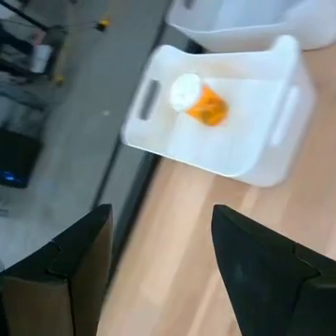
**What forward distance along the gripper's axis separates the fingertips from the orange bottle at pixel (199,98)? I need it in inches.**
10.0 inches or so.

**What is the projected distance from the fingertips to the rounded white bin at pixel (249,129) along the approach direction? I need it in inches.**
10.2 inches.

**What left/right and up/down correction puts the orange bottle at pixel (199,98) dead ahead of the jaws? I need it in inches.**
Jog 2.5 inches to the right and 0.6 inches up.

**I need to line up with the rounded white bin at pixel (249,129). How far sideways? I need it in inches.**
Close to 5.0 inches to the right.

